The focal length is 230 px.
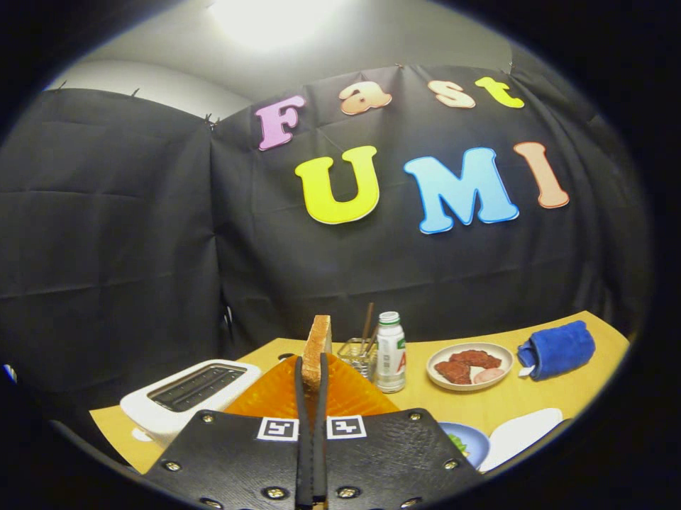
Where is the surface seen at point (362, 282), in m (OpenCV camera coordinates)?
(0.075, 0.106, 0.789)

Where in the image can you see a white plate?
(523, 431)

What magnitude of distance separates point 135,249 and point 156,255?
0.331 ft

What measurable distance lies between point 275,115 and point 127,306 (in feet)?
3.998

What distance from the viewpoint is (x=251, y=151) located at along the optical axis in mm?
1003

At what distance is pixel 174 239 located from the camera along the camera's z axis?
79.7 cm

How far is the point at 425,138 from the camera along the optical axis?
718mm

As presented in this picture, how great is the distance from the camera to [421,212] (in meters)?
0.729

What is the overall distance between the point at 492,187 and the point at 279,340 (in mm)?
955

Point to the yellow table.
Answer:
[488, 404]

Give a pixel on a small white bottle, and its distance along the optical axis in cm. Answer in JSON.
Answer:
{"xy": [390, 352], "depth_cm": 38.5}

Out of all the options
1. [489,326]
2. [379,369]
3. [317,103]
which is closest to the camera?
[379,369]

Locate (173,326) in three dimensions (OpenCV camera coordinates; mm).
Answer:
(-661, 327, 714)

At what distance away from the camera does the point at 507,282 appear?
2.014ft

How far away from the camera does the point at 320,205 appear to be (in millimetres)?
859

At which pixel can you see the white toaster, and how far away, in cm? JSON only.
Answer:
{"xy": [189, 400], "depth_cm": 16.1}

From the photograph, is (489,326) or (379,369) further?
(489,326)

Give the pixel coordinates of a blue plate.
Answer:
(467, 440)

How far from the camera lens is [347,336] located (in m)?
0.796

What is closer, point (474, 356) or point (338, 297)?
point (474, 356)

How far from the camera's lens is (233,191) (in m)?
1.002

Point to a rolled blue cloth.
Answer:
[558, 348]

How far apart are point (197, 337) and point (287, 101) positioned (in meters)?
1.409
